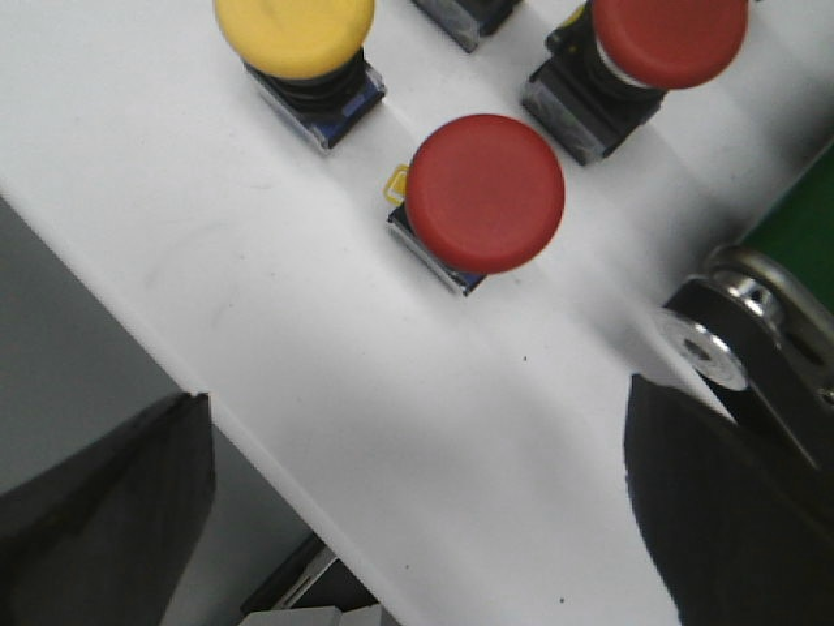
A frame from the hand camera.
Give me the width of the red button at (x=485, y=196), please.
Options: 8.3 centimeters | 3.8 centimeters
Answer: 3.8 centimeters
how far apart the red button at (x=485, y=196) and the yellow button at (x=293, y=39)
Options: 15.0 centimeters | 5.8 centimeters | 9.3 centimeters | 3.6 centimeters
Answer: 5.8 centimeters
